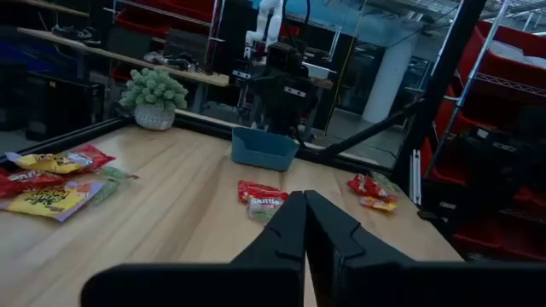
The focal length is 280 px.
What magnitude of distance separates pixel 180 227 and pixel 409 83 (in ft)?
15.516

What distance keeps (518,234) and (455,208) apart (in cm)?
122.8

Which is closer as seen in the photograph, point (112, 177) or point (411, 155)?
point (112, 177)

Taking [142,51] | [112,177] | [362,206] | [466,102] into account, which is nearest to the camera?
[112,177]

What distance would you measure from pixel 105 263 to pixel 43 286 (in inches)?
1.96

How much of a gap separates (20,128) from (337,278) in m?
3.007

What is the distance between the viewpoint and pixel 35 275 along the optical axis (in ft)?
0.827

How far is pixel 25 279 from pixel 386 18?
16.096 ft

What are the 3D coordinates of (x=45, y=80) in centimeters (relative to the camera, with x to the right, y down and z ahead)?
(-170.0, -55.9, 202.7)

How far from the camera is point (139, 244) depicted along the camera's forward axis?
32.0cm

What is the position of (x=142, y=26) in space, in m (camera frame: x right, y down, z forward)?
(-1.468, -1.427, 3.026)

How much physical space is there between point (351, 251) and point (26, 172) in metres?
0.459

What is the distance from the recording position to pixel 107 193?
0.391m

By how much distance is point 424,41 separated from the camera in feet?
13.873

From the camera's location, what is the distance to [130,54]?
2356 mm

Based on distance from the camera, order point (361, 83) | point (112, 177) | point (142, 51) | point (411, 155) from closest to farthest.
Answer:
point (112, 177) → point (411, 155) → point (142, 51) → point (361, 83)

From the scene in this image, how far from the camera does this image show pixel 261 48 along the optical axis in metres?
2.678

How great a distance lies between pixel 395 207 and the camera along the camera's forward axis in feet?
1.920

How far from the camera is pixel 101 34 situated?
2.472 m

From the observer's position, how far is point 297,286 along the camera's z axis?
0.118ft

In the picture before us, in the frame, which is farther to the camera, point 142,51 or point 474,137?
point 142,51

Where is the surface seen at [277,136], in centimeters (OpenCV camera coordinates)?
(0.7, -4.9, 67.9)

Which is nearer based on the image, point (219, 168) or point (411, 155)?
point (219, 168)
